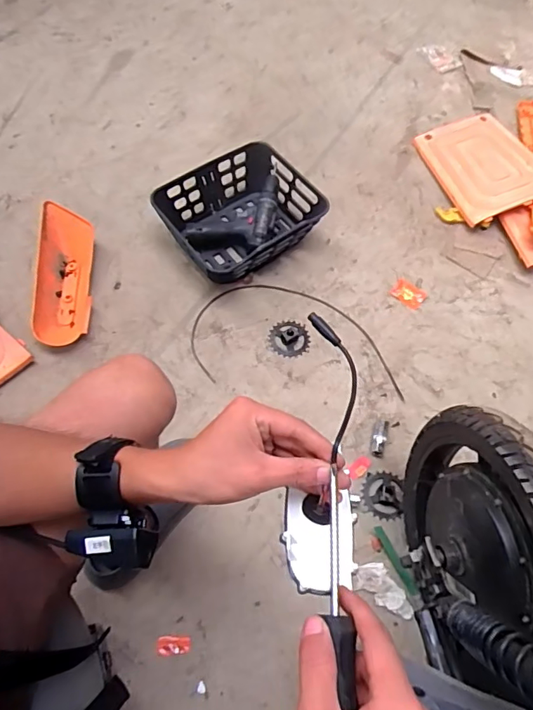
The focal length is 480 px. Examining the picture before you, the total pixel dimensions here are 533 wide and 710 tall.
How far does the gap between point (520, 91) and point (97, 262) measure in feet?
4.393

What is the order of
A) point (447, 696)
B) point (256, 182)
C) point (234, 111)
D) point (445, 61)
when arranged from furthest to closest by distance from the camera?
point (445, 61), point (234, 111), point (256, 182), point (447, 696)

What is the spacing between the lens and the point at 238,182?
1164mm

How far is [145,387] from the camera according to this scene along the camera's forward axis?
0.480 m

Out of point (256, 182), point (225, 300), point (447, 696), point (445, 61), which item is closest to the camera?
point (447, 696)

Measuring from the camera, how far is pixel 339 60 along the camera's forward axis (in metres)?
1.471

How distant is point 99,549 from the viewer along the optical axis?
383 millimetres

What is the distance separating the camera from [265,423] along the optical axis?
36.2 centimetres

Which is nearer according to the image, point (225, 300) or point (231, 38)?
point (225, 300)

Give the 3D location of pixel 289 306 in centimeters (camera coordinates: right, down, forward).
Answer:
(5.1, -10.7, 106.6)

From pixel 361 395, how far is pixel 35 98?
1.197m

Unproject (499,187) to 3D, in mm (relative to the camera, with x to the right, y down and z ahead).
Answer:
(581, -420, 1211)

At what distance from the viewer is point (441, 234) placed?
1.183 metres

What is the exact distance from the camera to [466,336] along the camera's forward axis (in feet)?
3.497

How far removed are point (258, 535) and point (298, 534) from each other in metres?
0.508

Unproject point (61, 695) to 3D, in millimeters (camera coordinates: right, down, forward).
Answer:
(-234, 390, 555)

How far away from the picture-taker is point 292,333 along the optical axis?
102.9cm

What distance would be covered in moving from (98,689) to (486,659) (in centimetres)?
44.6

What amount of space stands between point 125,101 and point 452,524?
1.310 meters

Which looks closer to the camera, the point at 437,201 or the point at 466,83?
the point at 437,201

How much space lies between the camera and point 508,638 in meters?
0.470

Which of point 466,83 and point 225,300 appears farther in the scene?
point 466,83

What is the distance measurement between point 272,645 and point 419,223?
38.17 inches
